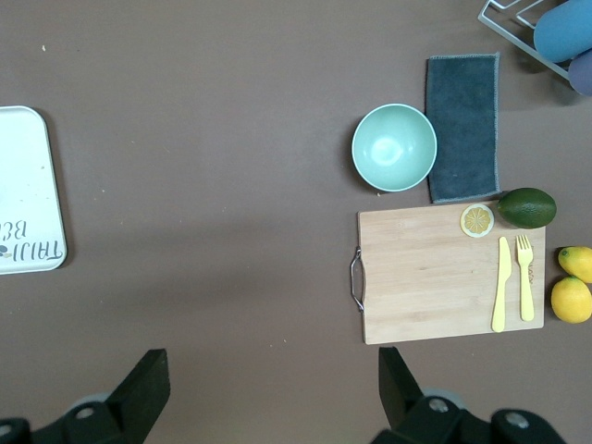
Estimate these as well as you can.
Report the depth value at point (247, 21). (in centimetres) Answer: Somewhere near 56.5 centimetres.
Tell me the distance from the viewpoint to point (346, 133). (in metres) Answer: Point (346, 133) sits about 0.595 metres away.
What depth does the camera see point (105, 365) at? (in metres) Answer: About 0.623 metres.
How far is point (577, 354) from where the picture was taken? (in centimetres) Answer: Approximately 66.4 centimetres.
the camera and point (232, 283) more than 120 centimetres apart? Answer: no
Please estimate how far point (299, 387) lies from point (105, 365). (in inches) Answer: About 13.5 inches, straight-line.
